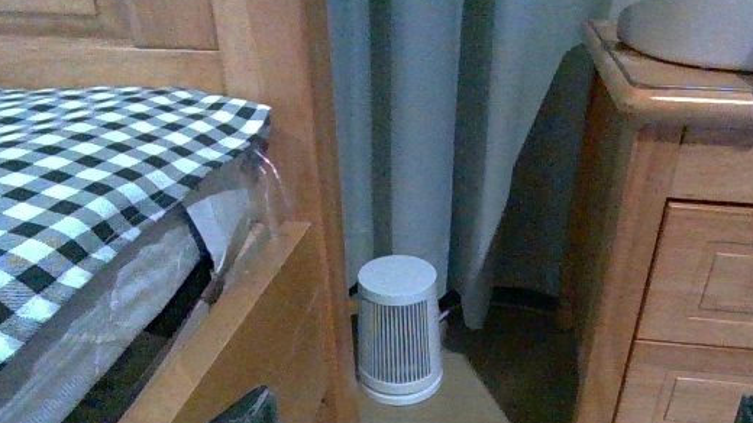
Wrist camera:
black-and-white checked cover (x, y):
(94, 181)
